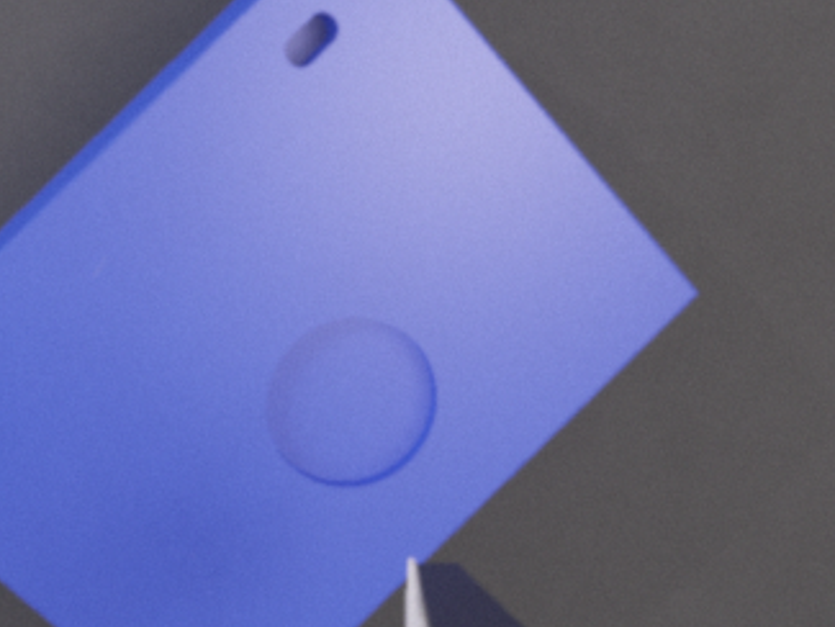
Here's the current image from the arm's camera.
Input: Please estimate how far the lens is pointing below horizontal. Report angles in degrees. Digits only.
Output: 71
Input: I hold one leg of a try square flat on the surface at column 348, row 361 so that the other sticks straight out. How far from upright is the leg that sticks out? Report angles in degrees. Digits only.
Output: 0
